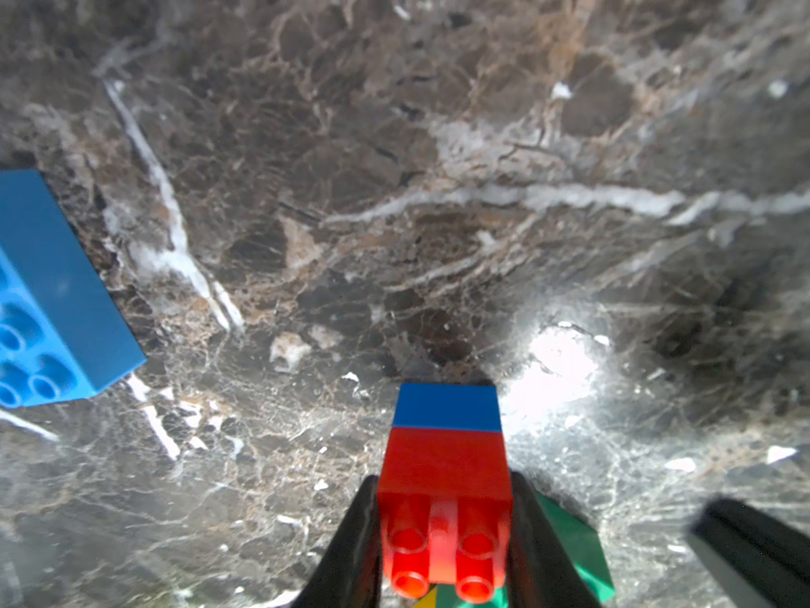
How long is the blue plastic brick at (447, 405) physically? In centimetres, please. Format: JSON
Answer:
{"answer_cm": 3.1}
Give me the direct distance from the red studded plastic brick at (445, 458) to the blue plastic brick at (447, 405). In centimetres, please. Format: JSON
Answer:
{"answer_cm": 1.9}
